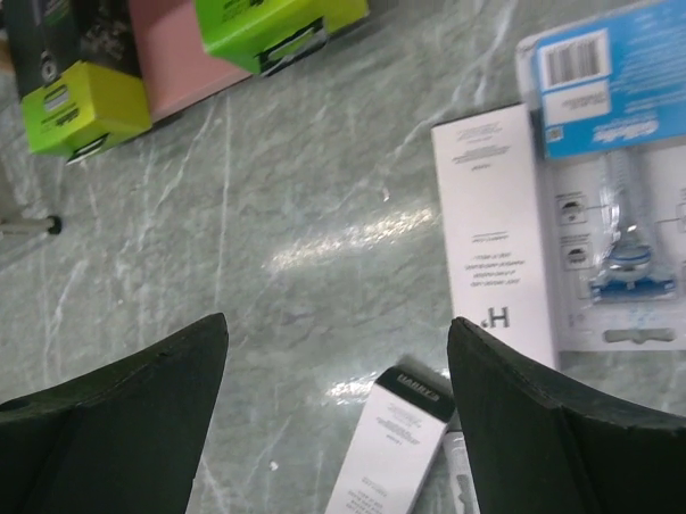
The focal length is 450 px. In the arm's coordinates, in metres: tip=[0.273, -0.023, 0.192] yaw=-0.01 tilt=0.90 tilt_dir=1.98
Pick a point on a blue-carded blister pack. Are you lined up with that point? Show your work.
Blue-carded blister pack: pixel (620, 76)
Going straight down, the gripper lands at: (453, 284)
Offset right in the image: about 0.087 m
Offset up in the image: about 0.115 m
Image right, in the arm's axes = (cos(yaw), sin(yaw)) = (cos(-0.01), sin(-0.01)) = (1.000, -0.010)
Image up, in the arm's axes = (-sin(yaw), cos(yaw)) = (0.010, 1.000)
Move = offset right * image right + offset up * image up = 0.087 * (1.000, -0.010) + 0.115 * (0.010, 1.000) = (0.088, 0.114) m
Goal = tip + move = (0.273, -0.023) + (0.088, 0.114) = (0.361, 0.091) m
Length of the move = sqrt(0.088^2 + 0.114^2) = 0.144 m
Lined up (within 0.02 m)? 0.144 >= 0.02, so no
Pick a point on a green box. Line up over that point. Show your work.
Green box: pixel (82, 93)
Going straight down, the gripper lands at: (453, 284)
Offset right in the image: about -0.285 m
Offset up in the image: about 0.144 m
Image right, in the arm's axes = (cos(yaw), sin(yaw)) = (cos(-0.01), sin(-0.01)) = (1.000, -0.010)
Image up, in the arm's axes = (-sin(yaw), cos(yaw)) = (0.010, 1.000)
Move = offset right * image right + offset up * image up = -0.285 * (1.000, -0.010) + 0.144 * (0.010, 1.000) = (-0.284, 0.147) m
Goal = tip + move = (0.273, -0.023) + (-0.284, 0.147) = (-0.011, 0.124) m
Length of the move = sqrt((-0.284)^2 + 0.147^2) = 0.320 m
Lined up before moving (within 0.02 m)? 0.320 >= 0.02, so no
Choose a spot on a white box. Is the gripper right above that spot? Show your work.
White box: pixel (484, 152)
Going straight down, the gripper lands at: (453, 284)
Offset right in the image: about 0.017 m
Offset up in the image: about 0.078 m
Image right, in the arm's axes = (cos(yaw), sin(yaw)) = (cos(-0.01), sin(-0.01)) = (1.000, -0.010)
Image up, in the arm's axes = (-sin(yaw), cos(yaw)) = (0.010, 1.000)
Move = offset right * image right + offset up * image up = 0.017 * (1.000, -0.010) + 0.078 * (0.010, 1.000) = (0.018, 0.078) m
Goal = tip + move = (0.273, -0.023) + (0.018, 0.078) = (0.291, 0.055) m
Length of the move = sqrt(0.018^2 + 0.078^2) = 0.080 m
Lined up (within 0.02 m)? 0.080 >= 0.02, so no
